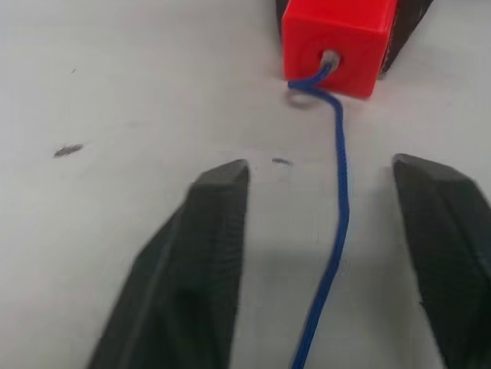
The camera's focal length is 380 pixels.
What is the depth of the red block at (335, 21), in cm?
10.4
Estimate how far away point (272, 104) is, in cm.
12.1
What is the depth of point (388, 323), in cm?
8.7
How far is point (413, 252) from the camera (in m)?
0.08
